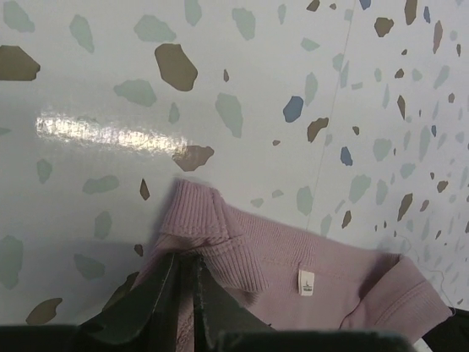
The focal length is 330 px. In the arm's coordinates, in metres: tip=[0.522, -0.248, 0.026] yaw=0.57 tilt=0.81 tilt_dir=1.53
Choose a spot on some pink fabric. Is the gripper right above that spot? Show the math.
Pink fabric: pixel (366, 288)
Spot straight below the gripper: (185, 260)
Offset right in the picture ≈ 0.160 m
Offset up in the picture ≈ -0.058 m
Picture right, in the arm's axes = (cos(yaw), sin(yaw)) = (cos(0.57), sin(0.57)) = (0.842, 0.540)
Picture up, in the arm's axes = (-sin(yaw), cos(yaw)) = (-0.540, 0.842)
Move = offset right · picture right + offset up · picture up = 0.160 · (0.842, 0.540) + (-0.058) · (-0.540, 0.842) = (0.166, 0.038) m
Target = tip + move = (0.522, -0.248) + (0.166, 0.038) = (0.688, -0.210) m
Length of the move = √(0.166² + 0.038²) = 0.170 m
Lined up (within 0.02 m)? 0.170 ≥ 0.02, so no
